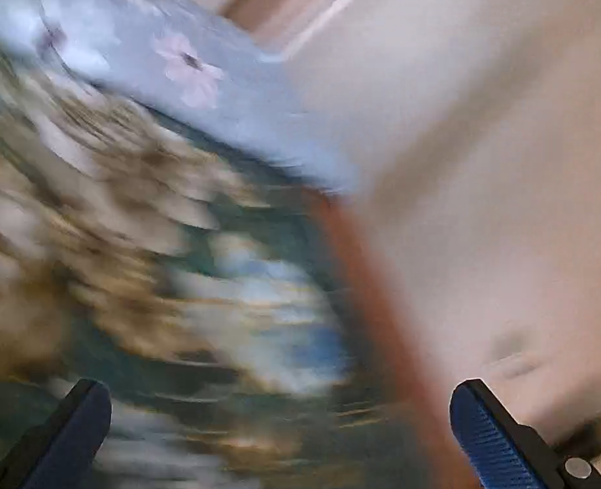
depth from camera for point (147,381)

23.6 centimetres

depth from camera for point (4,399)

15.4 centimetres

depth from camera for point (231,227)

44.6 centimetres

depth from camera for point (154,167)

40.8 centimetres

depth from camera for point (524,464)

6.7 centimetres

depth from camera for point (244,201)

51.6 centimetres

